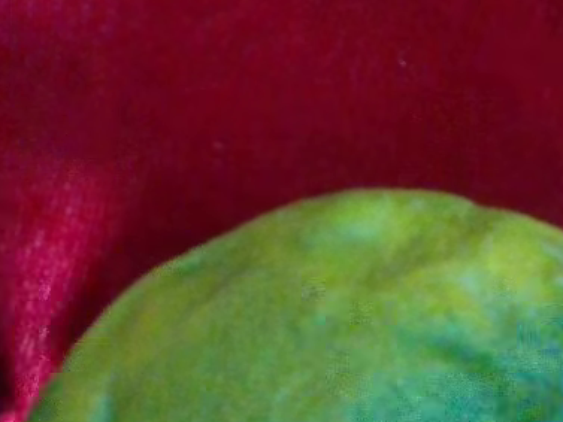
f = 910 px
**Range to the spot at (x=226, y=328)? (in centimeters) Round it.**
about 9cm

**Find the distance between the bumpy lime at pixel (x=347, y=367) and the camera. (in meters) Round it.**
about 0.08m

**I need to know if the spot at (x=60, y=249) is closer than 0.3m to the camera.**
yep

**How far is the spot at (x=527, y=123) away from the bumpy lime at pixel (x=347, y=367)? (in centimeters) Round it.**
about 5cm

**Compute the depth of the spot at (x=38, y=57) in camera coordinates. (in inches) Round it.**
about 4in

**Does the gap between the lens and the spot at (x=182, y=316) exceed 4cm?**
yep

